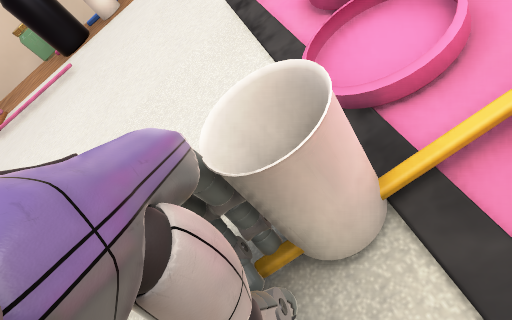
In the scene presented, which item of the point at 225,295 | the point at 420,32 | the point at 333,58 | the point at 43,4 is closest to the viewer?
the point at 225,295

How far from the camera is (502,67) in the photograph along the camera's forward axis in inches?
7.85

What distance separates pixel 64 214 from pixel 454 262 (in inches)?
6.06

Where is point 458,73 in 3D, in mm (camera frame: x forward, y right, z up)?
(214, 122, 52)

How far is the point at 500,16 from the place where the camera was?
22.0cm

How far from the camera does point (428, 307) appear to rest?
0.502ft

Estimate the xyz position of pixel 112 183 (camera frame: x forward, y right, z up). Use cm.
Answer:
(8.0, -3.2, -0.5)

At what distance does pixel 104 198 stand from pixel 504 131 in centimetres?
18.9

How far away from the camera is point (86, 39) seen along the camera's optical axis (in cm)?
100.5

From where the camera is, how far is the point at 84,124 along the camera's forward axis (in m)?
0.558

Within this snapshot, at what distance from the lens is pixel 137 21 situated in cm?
75.0

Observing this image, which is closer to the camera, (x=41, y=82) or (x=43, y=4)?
(x=43, y=4)

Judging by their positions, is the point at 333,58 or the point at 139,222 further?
the point at 333,58

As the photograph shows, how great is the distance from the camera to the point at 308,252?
18.5 cm

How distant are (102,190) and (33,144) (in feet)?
2.286

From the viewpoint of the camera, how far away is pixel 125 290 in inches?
2.79

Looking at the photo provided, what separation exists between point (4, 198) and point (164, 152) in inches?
2.11

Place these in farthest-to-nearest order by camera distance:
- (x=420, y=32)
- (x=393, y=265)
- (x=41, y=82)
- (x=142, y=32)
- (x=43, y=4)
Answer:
1. (x=41, y=82)
2. (x=43, y=4)
3. (x=142, y=32)
4. (x=420, y=32)
5. (x=393, y=265)

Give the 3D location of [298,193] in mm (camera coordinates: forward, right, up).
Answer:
(141, 17, -13)

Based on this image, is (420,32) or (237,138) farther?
(420,32)

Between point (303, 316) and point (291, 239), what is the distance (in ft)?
0.133

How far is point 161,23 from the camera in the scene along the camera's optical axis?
0.639 m

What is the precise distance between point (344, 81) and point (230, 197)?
14.3 centimetres
